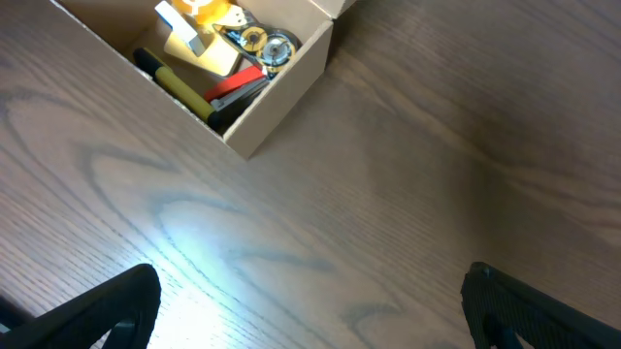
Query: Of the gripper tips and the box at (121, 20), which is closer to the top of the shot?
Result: the box at (121, 20)
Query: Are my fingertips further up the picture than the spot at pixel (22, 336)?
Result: yes
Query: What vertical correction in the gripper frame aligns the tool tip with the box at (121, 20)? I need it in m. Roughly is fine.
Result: up: 0.08m
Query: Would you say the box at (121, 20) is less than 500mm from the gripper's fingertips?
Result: yes
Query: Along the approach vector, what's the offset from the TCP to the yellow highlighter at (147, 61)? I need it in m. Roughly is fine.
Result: 0.27m
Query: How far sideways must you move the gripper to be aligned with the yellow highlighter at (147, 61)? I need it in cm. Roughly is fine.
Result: left: 17cm
